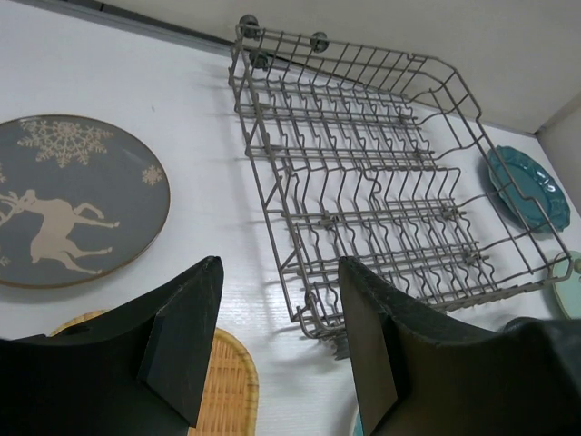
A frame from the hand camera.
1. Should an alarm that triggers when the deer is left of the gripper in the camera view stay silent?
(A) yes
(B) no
(B)
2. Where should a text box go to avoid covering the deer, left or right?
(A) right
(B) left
(A)
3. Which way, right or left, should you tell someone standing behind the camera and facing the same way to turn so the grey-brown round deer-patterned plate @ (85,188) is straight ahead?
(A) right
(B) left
(B)
